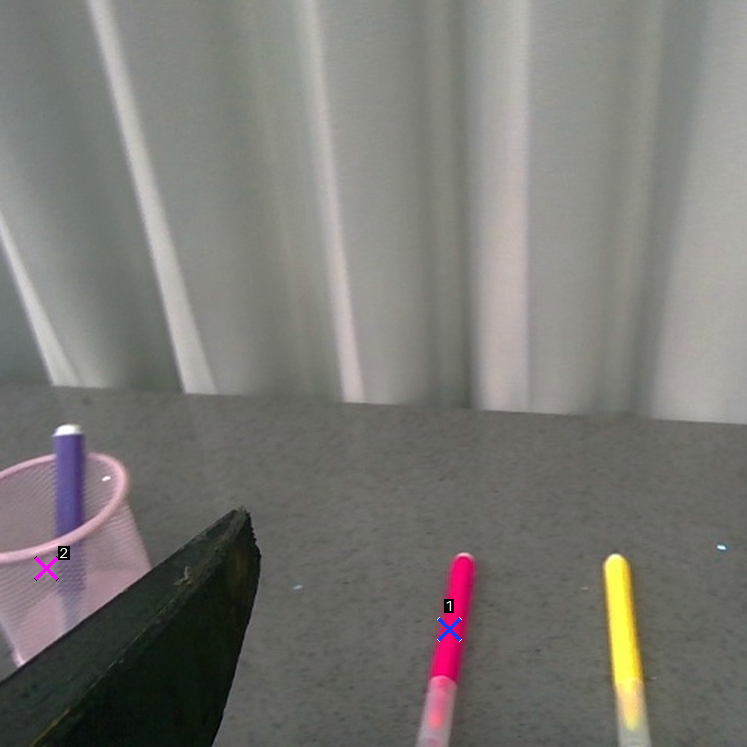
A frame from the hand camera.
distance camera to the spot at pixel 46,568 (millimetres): 351
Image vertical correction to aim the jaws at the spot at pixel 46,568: down
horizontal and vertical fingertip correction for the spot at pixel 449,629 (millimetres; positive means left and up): 22, -264
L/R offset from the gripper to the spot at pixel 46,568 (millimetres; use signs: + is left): 216
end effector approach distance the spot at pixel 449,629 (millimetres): 213
